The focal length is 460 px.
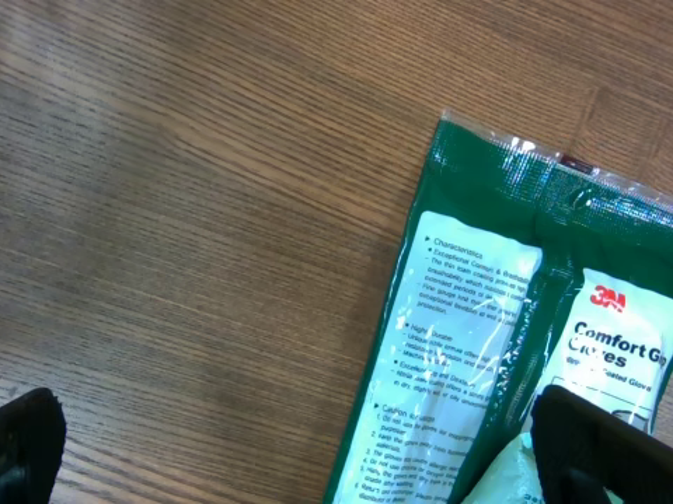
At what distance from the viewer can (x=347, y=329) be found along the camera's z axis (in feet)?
0.623

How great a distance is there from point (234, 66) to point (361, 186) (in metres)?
0.070

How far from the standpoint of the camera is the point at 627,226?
0.207 metres

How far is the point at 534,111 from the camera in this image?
203mm

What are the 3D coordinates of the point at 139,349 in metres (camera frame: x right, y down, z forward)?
(-0.079, 0.039, 0.175)

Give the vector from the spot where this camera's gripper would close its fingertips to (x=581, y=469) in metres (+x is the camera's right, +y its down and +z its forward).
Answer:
(0.051, 0.004, -0.013)

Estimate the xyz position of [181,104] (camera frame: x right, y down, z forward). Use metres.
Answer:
(-0.061, -0.059, 0.176)

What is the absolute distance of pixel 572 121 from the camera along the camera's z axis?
0.676 feet

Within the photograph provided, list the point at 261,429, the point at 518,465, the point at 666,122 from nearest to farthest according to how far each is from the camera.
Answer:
the point at 518,465
the point at 261,429
the point at 666,122

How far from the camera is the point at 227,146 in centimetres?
17.9

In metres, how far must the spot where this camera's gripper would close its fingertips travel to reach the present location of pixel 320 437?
0.104

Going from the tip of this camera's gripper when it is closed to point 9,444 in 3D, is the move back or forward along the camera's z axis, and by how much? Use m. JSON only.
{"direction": "back", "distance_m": 0.023}

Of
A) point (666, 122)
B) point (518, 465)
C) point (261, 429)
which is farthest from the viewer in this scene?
point (666, 122)

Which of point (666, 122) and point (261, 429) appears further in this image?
point (666, 122)

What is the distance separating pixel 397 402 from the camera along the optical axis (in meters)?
0.180

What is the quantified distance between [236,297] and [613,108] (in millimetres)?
184

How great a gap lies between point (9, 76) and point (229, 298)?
0.395 ft

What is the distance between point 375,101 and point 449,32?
0.044 m

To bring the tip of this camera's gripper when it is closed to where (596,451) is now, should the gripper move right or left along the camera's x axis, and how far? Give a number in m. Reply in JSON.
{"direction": "right", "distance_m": 0.051}

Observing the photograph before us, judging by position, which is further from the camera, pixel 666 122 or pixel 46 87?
pixel 666 122

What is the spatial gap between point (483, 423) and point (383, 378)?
4.7cm

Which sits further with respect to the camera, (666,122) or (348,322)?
(666,122)

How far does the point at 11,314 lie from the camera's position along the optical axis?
16.6 centimetres

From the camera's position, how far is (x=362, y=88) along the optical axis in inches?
7.42

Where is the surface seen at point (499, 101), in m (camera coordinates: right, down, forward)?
(0.069, -0.064, 0.200)

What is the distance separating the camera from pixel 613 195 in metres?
0.207

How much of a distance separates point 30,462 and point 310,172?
0.137 m
